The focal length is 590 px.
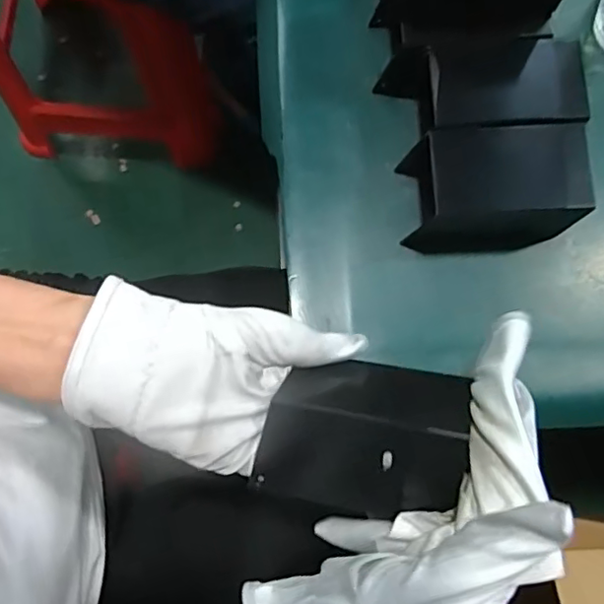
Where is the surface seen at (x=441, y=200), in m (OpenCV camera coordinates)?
(0.082, -0.060, 0.354)

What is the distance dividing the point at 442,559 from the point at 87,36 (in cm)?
133.0

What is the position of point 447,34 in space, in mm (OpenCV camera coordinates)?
(90, -165, 374)

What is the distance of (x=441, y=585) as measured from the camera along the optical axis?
231 mm

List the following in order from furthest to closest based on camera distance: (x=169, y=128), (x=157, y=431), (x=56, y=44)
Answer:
(x=56, y=44), (x=169, y=128), (x=157, y=431)

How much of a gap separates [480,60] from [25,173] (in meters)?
1.066

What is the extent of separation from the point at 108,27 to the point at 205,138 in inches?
14.90

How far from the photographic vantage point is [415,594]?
0.232 meters

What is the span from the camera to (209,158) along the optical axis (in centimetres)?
114.2

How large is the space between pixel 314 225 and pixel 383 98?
10.8cm

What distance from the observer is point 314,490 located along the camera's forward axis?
298mm

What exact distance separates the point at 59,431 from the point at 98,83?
1052mm

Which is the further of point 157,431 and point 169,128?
point 169,128

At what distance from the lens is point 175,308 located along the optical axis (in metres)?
0.291

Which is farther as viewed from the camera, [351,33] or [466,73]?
[351,33]

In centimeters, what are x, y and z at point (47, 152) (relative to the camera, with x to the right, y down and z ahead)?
(-51.2, -30.1, 117.8)

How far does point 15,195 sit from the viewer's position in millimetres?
1209

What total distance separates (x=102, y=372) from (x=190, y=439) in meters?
0.053

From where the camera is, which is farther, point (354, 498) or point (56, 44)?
point (56, 44)

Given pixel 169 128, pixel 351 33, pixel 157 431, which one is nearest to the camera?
pixel 157 431

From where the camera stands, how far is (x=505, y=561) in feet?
0.748

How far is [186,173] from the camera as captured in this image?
1.169 m

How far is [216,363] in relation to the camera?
0.285 m
